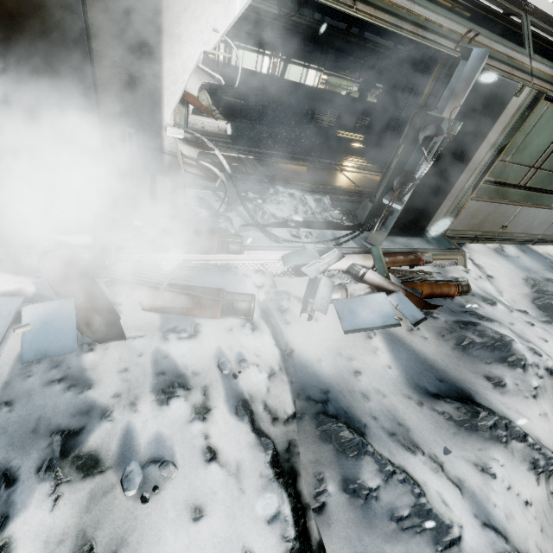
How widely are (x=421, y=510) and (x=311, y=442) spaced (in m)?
0.95

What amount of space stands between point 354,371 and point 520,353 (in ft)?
6.95

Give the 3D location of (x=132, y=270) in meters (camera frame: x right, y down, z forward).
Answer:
(-1.60, -0.07, 3.08)

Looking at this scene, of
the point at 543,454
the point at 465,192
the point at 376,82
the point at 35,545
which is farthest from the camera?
the point at 376,82

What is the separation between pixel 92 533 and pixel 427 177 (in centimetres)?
602

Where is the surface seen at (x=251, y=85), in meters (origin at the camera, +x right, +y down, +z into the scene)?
(-0.95, -7.14, 10.31)

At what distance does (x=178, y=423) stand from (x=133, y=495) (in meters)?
0.46

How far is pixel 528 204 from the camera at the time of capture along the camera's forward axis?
6.27 metres

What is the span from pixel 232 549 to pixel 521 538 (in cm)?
245

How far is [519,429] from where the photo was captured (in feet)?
8.79

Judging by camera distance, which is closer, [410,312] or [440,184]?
[410,312]

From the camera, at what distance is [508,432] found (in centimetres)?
269

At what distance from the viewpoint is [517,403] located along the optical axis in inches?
124

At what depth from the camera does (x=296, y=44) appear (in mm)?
9891

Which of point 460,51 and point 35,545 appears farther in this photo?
point 460,51

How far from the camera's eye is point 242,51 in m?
9.57

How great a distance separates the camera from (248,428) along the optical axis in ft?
6.96

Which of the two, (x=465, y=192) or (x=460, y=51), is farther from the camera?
(x=465, y=192)

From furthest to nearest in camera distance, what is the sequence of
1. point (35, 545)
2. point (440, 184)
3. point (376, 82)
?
point (376, 82) > point (440, 184) > point (35, 545)

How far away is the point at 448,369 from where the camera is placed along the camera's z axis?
348cm

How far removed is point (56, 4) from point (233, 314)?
3.23 meters

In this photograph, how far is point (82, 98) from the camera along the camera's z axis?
2896mm

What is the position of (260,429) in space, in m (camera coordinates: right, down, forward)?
(-0.13, 1.25, 2.27)
